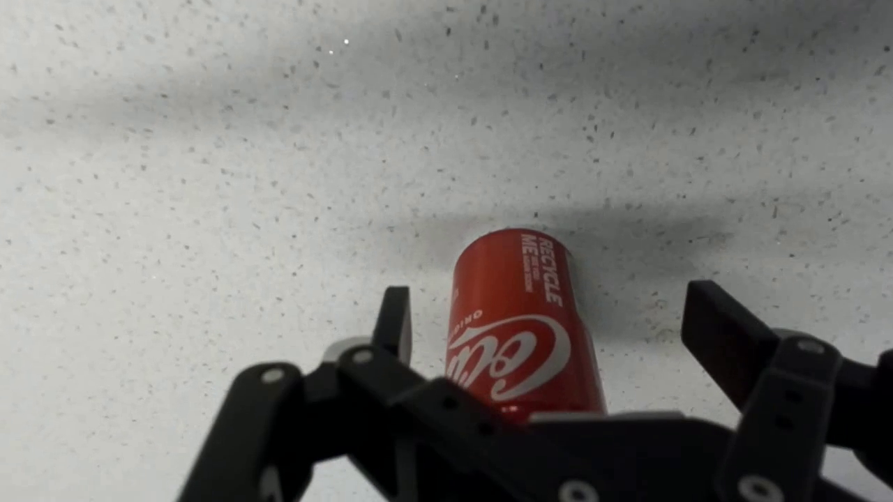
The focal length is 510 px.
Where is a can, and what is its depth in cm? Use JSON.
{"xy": [516, 307], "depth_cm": 18.4}
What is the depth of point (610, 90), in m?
0.189
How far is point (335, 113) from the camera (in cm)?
19.9
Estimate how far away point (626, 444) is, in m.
0.088
